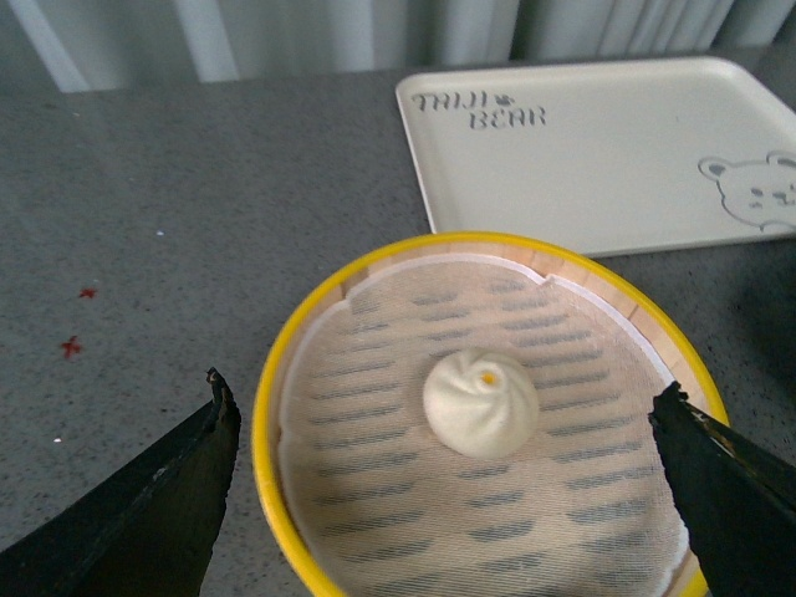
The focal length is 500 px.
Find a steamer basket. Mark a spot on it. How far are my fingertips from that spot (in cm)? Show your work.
Where the fingertips would meet: at (440, 410), depth ≈ 10.2 cm
Steamer basket: at (355, 503), depth ≈ 23.0 cm
Ahead = object depth - fingertip depth = 23.0 - 10.2 = 12.8 cm
Right of the fingertips ≈ -2.9 cm
Down from the fingertips ≈ 7.0 cm
Straight-line distance = √(ahead² + right² + down²) = √(12.8² + (-2.9)² + 7.0²) = 14.9 cm
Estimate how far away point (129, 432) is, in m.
0.286
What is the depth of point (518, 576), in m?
0.212
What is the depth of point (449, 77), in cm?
54.5
